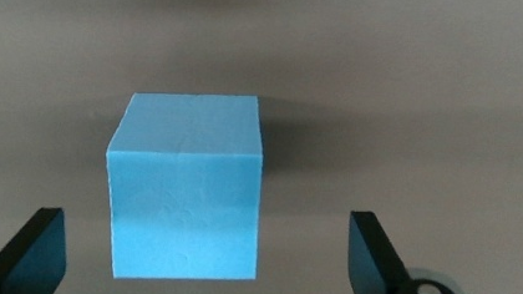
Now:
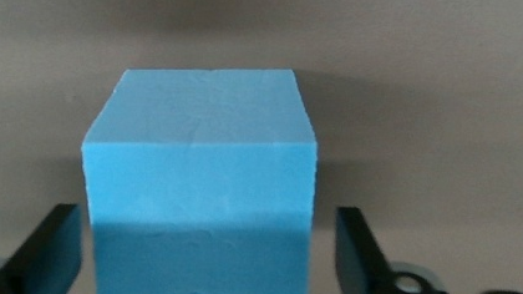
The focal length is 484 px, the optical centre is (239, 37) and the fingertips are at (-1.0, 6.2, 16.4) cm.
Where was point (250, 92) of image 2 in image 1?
[223, 115]
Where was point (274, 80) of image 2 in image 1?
[242, 105]
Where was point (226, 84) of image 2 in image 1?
[206, 107]
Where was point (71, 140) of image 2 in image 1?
[93, 145]
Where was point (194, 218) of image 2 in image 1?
[180, 203]
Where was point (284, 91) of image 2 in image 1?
[248, 114]
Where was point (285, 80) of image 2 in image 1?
[250, 105]
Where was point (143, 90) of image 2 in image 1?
[147, 110]
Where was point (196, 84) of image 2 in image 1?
[185, 106]
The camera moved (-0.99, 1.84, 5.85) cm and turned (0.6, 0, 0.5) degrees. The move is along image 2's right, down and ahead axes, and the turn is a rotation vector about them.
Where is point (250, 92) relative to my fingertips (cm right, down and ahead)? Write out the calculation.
In image 1: (223, 115)
Lens distortion: small
With the camera's turn undone = (223, 115) rotated by (-0.6, 0, -0.5) degrees = (224, 120)
Parallax in y = 120 - 92 = 28 px
Pixels from centre = 120 - 37 = 83 px
Depth = (focal length * move down - pixels from centre * move ahead) / parallax = (484 * 1.84 - 83 * 5.85) / 28 = (890.56 - 485.55) / 28 = 405.01 / 28 = 14.5 cm
Right of the camera = (x - centre x) * depth / focal length = (250 - 239) * 14.5 / 484 = 0.3 cm
Down from the camera = (y - centre y) * depth / focal length = (92 - 37) * 14.5 / 484 = 1.6 cm
Offset = (right, down, depth) - fingertips = (0.3, 1.6, 14.5) - (-1.0, 6.2, 16.4) = (1.3, -4.6, -1.9) cm
Would the fingertips close on that exact spot? no
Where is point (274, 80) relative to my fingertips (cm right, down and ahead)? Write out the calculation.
In image 1: (242, 105)
Lens distortion: small
With the camera's turn undone = (242, 105) rotated by (-0.6, 0, -0.5) degrees = (243, 110)
Parallax in x = 243 - 274 = -31 px
Pixels from centre = 243 - 239 = 4 px
Depth = (focal length * move right - pixels from centre * move ahead) / parallax = (484 * (-0.99) - 4 * 5.85) / (-31) = (-479.16 - 23.4) / (-31) = -502.56 / (-31) = 16.2 cm
Right of the camera = (x - centre x) * depth / focal length = (274 - 239) * 16.2 / 484 = 1.2 cm
Down from the camera = (y - centre y) * depth / focal length = (80 - 37) * 16.2 / 484 = 1.4 cm
Offset = (right, down, depth) - fingertips = (1.2, 1.4, 16.2) - (-1.0, 6.2, 16.4) = (2.2, -4.8, -0.2) cm
Would the fingertips close on that exact spot? no
